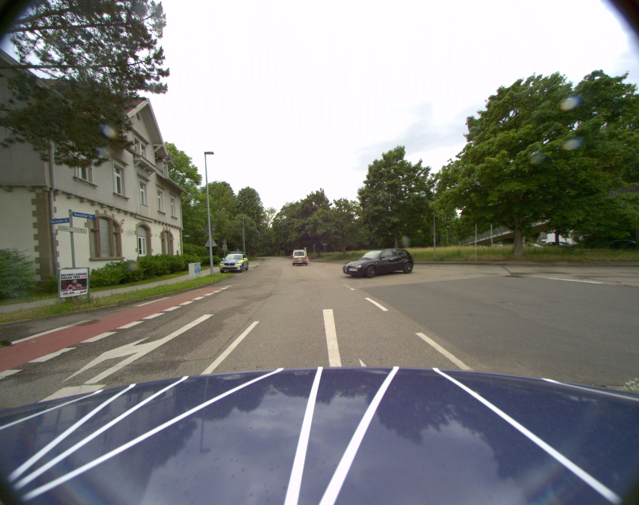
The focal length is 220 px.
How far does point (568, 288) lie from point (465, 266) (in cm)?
1010

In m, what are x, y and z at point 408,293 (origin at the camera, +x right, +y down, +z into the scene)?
(3.02, 1.33, 7.72)

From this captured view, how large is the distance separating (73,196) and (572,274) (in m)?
24.7

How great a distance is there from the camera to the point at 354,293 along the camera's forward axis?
8.30 meters

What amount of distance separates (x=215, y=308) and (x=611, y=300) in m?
10.9

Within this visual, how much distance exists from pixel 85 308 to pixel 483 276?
51.7ft

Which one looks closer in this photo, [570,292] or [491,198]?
[570,292]

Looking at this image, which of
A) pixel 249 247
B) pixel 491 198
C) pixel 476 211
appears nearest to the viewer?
pixel 491 198

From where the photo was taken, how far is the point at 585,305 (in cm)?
552

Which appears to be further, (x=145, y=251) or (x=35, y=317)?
(x=145, y=251)

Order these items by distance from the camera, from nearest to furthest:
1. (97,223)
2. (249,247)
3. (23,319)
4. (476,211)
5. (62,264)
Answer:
(23,319), (62,264), (97,223), (476,211), (249,247)

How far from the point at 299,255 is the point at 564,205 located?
23.3 metres

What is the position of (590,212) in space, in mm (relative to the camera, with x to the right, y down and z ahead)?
(17937, -2848, 14951)

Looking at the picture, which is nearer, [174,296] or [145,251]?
[174,296]

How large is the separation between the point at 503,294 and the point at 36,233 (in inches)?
738

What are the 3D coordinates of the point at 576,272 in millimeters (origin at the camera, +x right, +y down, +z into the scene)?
(12918, 872, 11315)

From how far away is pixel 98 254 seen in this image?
517 inches

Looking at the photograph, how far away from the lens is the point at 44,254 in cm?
1004

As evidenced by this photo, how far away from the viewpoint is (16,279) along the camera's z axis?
8.06 metres

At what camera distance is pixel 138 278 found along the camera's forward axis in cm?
1309

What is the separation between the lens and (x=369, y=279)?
466 inches

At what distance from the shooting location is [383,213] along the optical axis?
22.8 metres

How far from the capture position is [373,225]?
24.1 m
